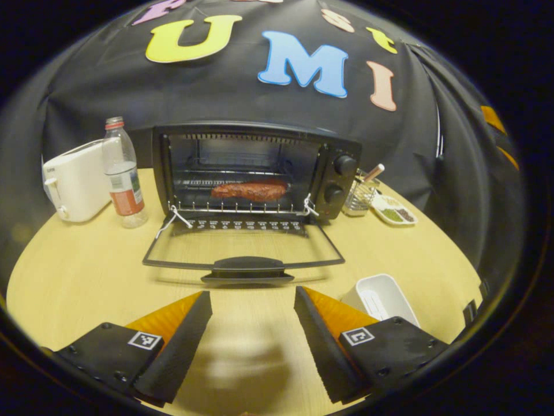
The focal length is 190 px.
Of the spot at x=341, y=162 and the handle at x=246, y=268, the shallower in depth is the handle at x=246, y=268.
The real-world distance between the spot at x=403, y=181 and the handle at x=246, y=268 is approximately 0.93 m.
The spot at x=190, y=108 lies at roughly 0.47 m from the camera.
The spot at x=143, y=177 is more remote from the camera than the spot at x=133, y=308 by 0.32 m.
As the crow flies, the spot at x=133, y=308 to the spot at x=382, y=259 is 0.44 m.
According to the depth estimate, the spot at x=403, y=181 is 0.78 m from the camera.
